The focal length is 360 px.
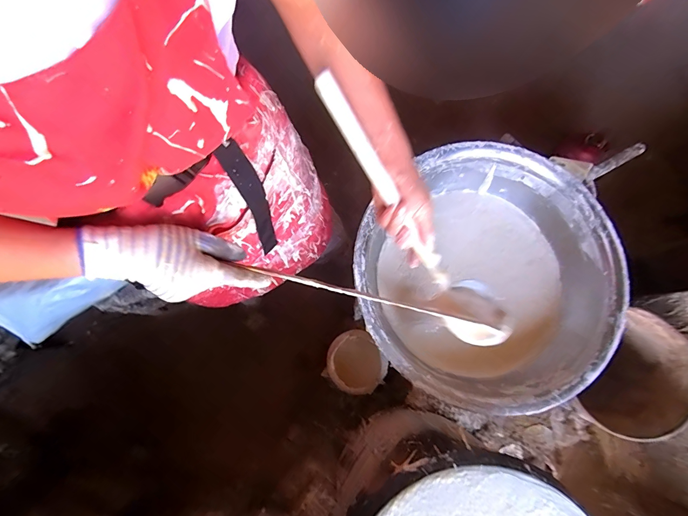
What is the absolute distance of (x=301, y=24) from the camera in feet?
1.228

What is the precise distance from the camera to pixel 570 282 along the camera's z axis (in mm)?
801

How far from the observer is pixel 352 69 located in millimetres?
388

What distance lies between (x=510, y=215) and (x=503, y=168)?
12.4cm

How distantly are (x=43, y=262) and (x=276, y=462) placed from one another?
3.796ft

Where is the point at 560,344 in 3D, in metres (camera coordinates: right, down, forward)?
(0.465, 0.185, 0.763)

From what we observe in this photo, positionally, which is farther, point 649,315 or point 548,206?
point 649,315

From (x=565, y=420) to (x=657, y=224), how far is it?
1.008 m

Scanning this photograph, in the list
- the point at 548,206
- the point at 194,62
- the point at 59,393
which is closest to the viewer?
the point at 194,62

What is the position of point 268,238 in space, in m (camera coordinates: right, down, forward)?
(-0.123, -0.032, 0.579)

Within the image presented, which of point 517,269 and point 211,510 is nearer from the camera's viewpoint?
point 517,269

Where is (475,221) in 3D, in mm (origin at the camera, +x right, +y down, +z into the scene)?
(319, -88, 864)

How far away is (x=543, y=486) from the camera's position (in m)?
0.481

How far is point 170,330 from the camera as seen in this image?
1.419 metres

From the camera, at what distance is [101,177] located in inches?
9.80

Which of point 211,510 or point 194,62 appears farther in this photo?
point 211,510

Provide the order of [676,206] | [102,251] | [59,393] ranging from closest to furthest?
[102,251] < [59,393] < [676,206]

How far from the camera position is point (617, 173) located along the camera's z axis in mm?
1656

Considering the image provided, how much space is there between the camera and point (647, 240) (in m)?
1.608

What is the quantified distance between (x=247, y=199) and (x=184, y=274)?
0.128 meters

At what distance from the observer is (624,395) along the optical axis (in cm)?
101.8

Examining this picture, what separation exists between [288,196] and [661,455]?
143.9 cm

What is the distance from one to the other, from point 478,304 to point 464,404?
22.2cm
